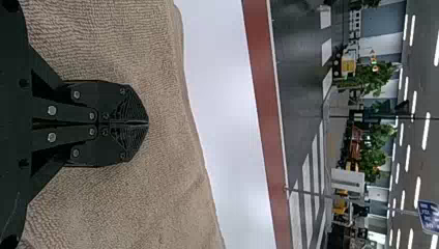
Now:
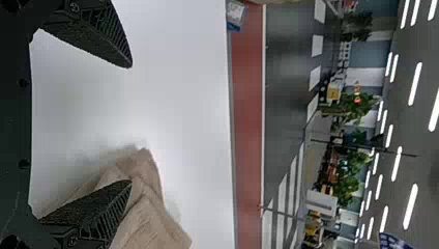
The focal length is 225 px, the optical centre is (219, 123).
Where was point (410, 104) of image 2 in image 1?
[436, 63]
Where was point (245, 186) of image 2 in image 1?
[268, 169]
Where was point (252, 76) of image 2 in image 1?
[261, 53]
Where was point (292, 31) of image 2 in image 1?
[298, 3]
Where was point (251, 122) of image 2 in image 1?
[266, 102]
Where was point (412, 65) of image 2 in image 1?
[434, 23]
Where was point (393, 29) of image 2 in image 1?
out of view
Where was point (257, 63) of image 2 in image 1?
[265, 39]
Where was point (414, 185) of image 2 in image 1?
out of view
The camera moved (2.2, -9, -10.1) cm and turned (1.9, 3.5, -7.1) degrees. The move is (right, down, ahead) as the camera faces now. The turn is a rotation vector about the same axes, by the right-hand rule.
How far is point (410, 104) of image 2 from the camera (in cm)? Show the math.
In image 1: (436, 63)
Lens distortion: small
With the camera's turn undone = (436, 63) rotated by (-1.9, -3.5, 7.1) degrees = (415, 99)
Parallax in x = 415 - 410 = 5 px, too small to triangulate
Depth ≈ 667.2 cm
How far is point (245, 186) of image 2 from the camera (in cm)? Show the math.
In image 1: (268, 169)
Lens distortion: small
With the camera's turn undone = (268, 169) rotated by (-1.9, -3.5, 7.1) degrees = (248, 181)
Parallax in y = 181 - 186 = -5 px, too small to triangulate
Depth ≈ 301.1 cm
